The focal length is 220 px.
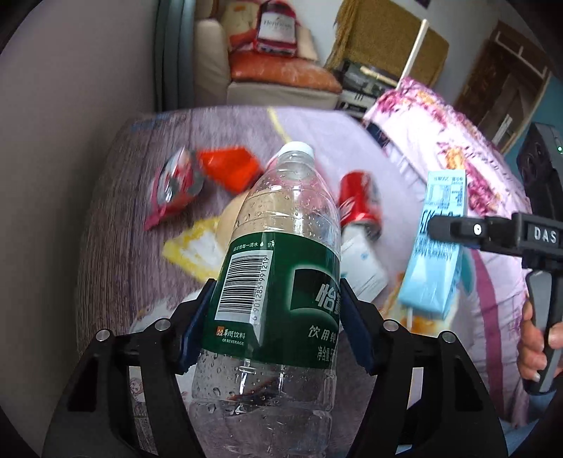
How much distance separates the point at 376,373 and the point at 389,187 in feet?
1.25

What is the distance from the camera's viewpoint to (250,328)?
75 mm

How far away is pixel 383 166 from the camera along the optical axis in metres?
0.41

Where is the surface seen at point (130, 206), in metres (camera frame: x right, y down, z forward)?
(-0.194, -0.031, 0.242)

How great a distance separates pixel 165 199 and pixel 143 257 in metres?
0.07

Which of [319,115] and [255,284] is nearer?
[255,284]

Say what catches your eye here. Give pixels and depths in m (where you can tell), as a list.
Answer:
- orange packet (229, 167): 0.251 m
- floral quilt (454, 148)
- clear water bottle (282, 268)
- red can (359, 200): 0.256 m
- red snack wrapper (174, 186): 0.206 m
- yellow-and-white wrapper (194, 250): 0.226 m

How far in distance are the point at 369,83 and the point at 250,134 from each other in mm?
1550

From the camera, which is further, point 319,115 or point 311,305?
point 319,115

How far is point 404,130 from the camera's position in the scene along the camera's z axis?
2.074ft

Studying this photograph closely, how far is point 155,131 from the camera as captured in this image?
0.33m

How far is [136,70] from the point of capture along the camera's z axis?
0.49 meters

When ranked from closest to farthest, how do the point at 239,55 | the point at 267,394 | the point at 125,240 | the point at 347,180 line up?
1. the point at 267,394
2. the point at 125,240
3. the point at 347,180
4. the point at 239,55

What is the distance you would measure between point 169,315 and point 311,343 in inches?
6.65

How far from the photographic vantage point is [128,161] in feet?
0.93

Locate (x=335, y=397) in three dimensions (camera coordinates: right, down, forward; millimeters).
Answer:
(62, 175, 169)

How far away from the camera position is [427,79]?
4.388 feet

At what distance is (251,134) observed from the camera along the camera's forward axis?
366 millimetres
